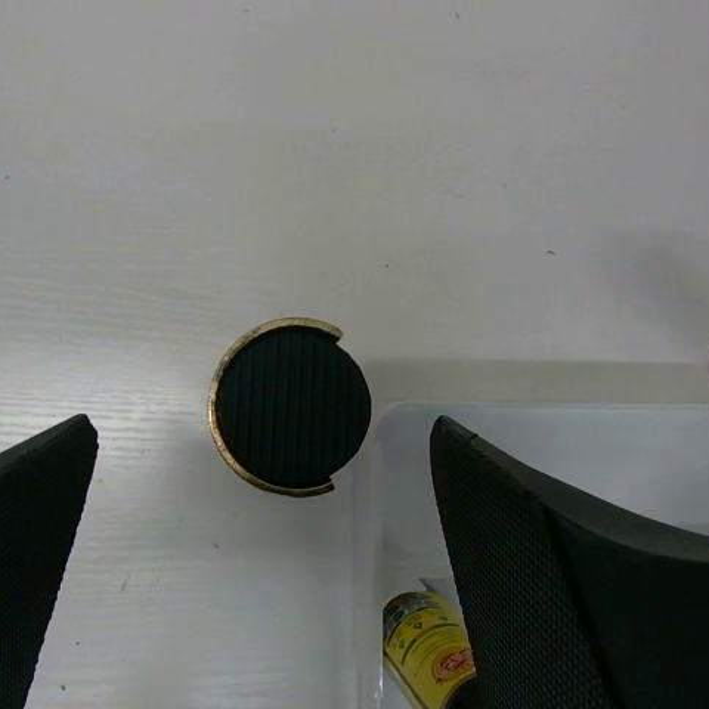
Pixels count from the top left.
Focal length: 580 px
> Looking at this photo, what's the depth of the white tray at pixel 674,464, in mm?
319 millimetres
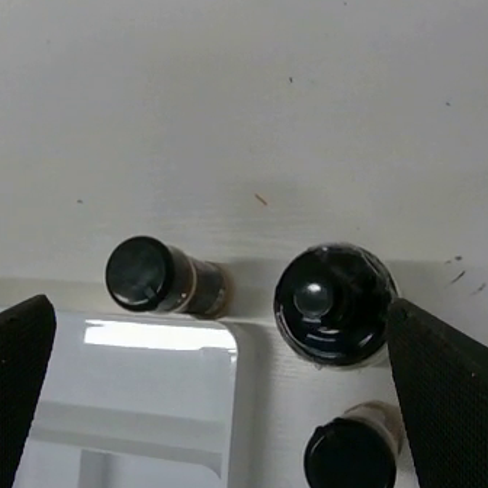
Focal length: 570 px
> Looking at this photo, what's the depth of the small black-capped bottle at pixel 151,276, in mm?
302 millimetres
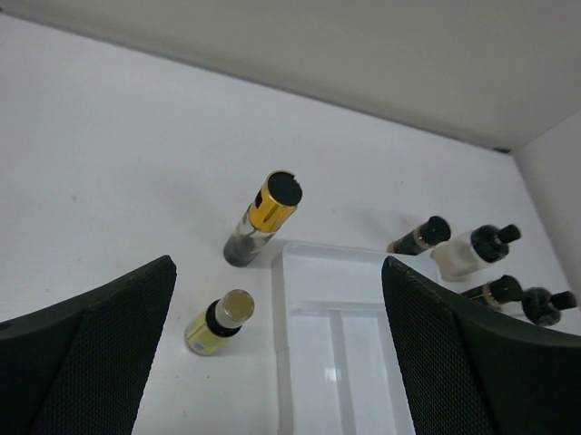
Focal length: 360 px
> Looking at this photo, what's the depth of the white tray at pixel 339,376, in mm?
458 millimetres
